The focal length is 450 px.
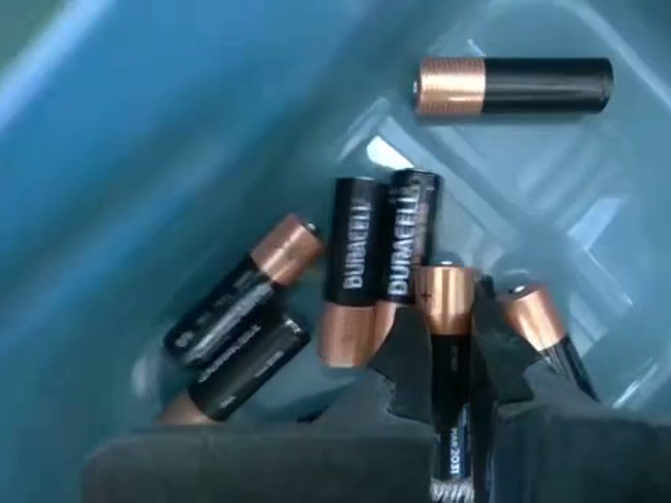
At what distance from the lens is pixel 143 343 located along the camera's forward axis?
0.128 meters

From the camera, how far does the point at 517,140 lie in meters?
0.123

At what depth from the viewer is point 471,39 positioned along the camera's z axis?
12.2 cm

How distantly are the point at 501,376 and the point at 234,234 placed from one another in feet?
0.257

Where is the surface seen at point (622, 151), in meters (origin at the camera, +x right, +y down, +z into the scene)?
(0.081, -0.028, 0.120)

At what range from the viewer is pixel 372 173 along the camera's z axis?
126 mm

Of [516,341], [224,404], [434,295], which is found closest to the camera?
[516,341]

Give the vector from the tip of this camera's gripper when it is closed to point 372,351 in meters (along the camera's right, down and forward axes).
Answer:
(-0.012, 0.006, 0.011)

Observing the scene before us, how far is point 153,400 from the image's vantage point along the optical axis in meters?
0.132

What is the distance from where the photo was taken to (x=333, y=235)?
4.63 inches

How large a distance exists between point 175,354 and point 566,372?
102 millimetres

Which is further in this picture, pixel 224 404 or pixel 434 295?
pixel 224 404

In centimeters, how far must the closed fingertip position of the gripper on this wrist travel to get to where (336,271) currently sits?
2.7

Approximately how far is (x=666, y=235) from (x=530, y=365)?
8.3 cm

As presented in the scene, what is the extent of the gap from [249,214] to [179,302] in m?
0.031

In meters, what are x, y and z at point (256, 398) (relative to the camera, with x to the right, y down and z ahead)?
(-0.022, 0.042, 0.131)

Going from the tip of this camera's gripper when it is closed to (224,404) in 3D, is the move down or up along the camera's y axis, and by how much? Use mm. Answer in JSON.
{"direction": "down", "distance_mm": 20}

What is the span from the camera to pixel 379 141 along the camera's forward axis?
0.125 metres

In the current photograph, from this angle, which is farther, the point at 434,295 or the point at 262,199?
the point at 262,199

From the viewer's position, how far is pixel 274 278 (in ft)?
0.386

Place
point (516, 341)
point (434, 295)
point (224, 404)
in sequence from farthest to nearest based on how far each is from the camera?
1. point (224, 404)
2. point (434, 295)
3. point (516, 341)

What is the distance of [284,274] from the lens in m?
0.118

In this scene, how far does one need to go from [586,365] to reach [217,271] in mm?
107

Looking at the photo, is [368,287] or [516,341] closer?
[516,341]

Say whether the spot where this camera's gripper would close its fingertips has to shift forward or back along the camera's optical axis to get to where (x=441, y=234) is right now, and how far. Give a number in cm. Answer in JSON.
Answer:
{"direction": "forward", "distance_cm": 1.9}

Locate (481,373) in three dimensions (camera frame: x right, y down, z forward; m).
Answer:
(0.023, 0.020, 0.070)

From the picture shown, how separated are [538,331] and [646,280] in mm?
39
